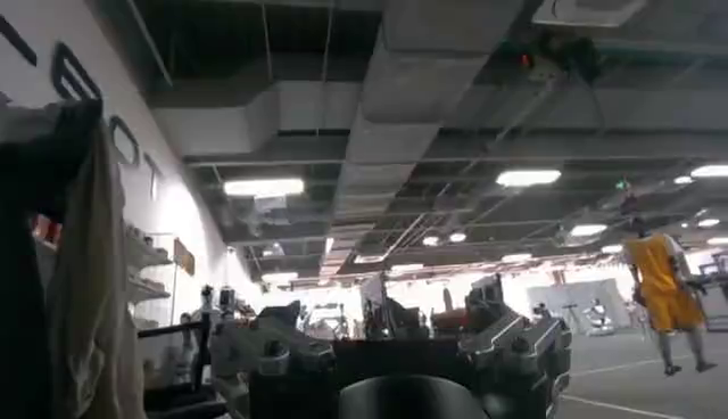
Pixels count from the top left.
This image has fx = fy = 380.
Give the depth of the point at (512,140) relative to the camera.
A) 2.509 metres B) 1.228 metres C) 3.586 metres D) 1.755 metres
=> A
